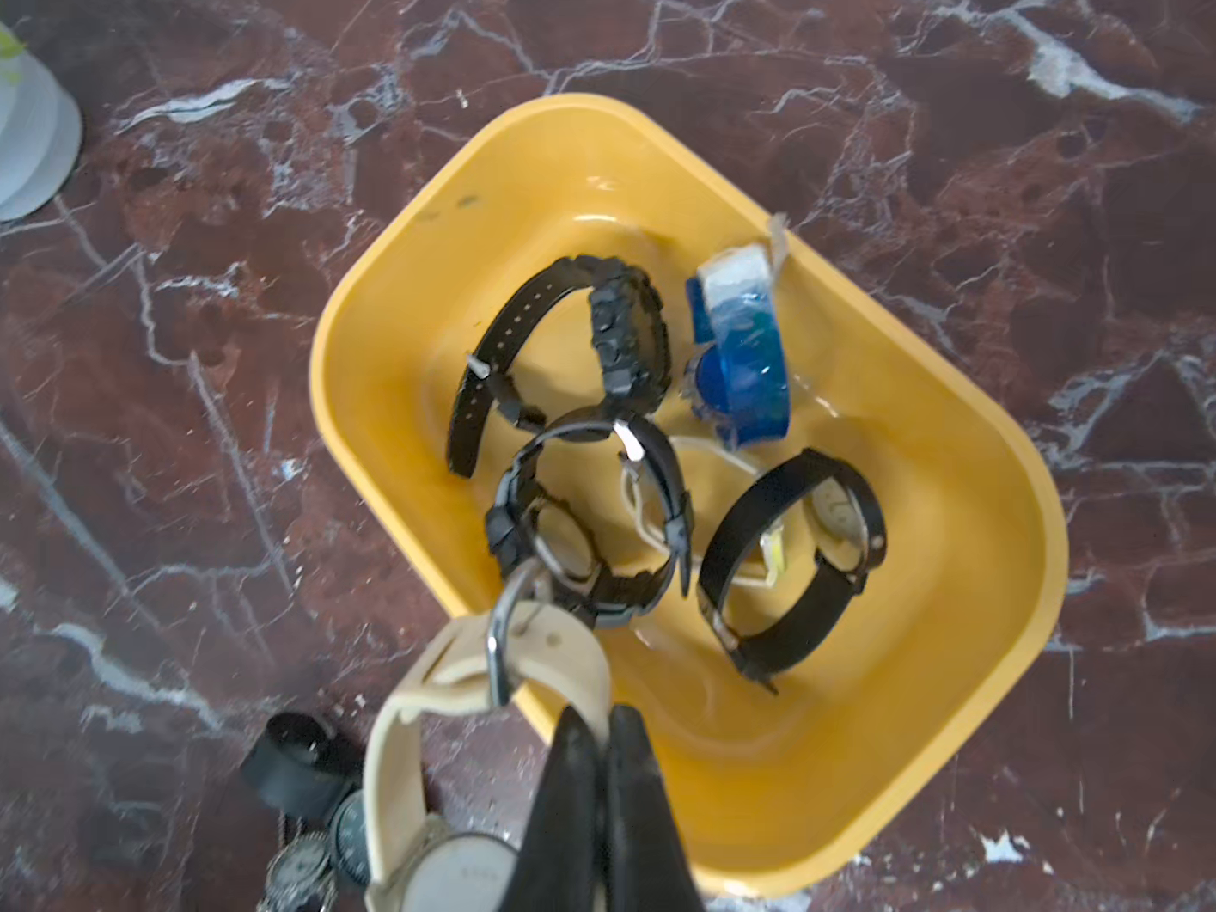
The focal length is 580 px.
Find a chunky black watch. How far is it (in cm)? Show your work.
Pixel: (765, 651)
Endpoints: (726, 514), (845, 608)
Span in pixels = sqrt((845 - 726)^2 + (608 - 514)^2) = 152 px
Actual span: about 5.6 cm
Distance = focal length * actual span / span in pixels = 580 * 5.6 / 152 = 21.4 cm
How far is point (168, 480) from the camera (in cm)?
30.6
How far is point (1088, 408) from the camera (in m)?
0.227
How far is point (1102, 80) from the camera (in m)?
0.250
